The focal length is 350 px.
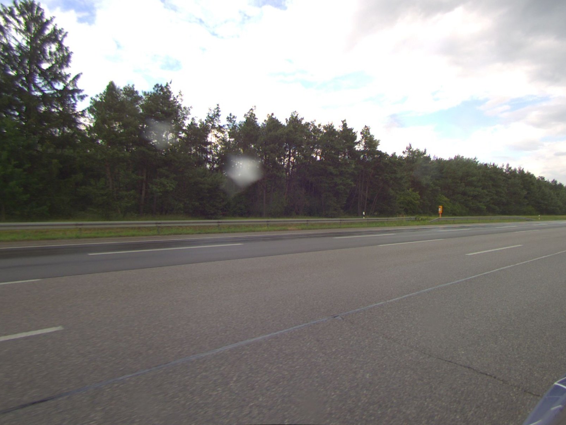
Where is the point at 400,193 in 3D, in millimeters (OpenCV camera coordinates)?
(18021, -2875, 53892)

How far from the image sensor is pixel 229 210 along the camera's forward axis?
39430 mm

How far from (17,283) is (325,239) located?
12417mm

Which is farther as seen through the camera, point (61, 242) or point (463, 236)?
point (463, 236)

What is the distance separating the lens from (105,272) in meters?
8.09

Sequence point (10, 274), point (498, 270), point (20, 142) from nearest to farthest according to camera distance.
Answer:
1. point (10, 274)
2. point (498, 270)
3. point (20, 142)

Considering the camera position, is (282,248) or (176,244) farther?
(176,244)

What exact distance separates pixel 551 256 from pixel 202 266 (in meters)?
11.0

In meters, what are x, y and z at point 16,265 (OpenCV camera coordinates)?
(-6.67, 1.27, 8.80)

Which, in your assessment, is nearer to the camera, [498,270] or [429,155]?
[498,270]

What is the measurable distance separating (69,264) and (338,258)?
7348mm

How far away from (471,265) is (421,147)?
6724 centimetres

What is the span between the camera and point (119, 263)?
9217mm

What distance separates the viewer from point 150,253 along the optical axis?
1138cm

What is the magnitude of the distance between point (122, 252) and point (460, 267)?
33.2ft

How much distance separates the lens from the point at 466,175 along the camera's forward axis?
251ft

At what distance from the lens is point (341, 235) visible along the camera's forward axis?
1949cm

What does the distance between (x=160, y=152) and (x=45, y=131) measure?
8.84 meters

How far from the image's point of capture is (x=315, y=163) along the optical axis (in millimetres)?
45699

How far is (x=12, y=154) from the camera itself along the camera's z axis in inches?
942

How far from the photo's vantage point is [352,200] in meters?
58.6

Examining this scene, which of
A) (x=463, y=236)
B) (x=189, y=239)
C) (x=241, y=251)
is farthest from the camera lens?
(x=463, y=236)

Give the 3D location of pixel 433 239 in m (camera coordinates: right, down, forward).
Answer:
(7.54, 1.30, 17.60)
